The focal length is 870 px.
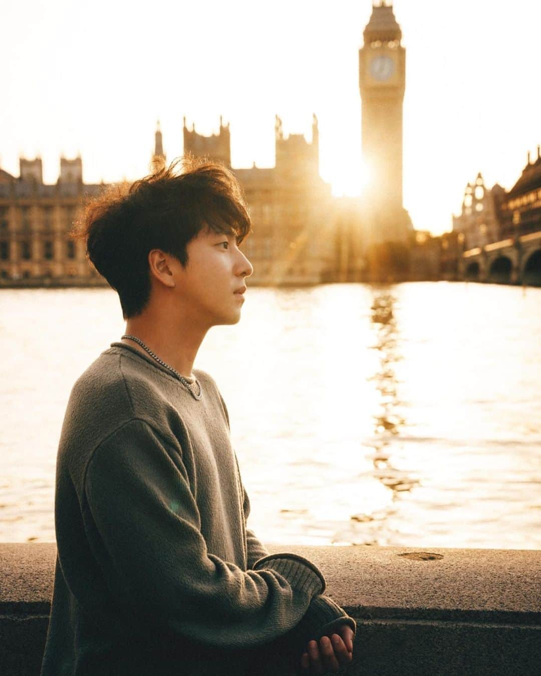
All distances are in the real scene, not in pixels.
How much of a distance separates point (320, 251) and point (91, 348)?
60972 millimetres

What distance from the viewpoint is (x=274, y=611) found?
1.40 m

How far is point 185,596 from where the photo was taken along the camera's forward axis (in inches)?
50.4

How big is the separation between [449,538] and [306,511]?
889 mm

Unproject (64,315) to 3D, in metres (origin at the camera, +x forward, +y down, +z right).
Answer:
(27.31, -0.70, -6.45)

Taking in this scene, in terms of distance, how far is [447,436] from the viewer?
739 cm

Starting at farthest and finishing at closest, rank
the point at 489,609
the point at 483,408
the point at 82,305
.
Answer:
the point at 82,305, the point at 483,408, the point at 489,609

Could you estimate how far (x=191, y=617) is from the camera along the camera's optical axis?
130 centimetres

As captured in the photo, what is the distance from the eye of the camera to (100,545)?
133 centimetres

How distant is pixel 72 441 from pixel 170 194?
0.47 meters

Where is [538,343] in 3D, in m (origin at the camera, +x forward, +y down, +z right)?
(15.96, 0.10, 4.89)

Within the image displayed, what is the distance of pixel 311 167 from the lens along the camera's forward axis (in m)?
75.6

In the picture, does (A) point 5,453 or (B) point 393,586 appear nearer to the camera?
(B) point 393,586

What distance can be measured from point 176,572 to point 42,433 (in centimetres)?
662

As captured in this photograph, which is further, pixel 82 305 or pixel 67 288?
pixel 67 288

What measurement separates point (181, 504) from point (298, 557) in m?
0.34

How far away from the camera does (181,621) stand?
1.30 m

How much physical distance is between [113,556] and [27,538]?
141 inches

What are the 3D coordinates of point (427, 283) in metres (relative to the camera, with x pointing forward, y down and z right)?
(71.06, -4.42, 12.74)

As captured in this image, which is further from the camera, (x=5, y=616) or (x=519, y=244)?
(x=519, y=244)

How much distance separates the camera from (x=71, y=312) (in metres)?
29.2

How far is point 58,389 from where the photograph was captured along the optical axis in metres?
10.4

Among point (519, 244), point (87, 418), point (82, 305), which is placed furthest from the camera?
point (519, 244)
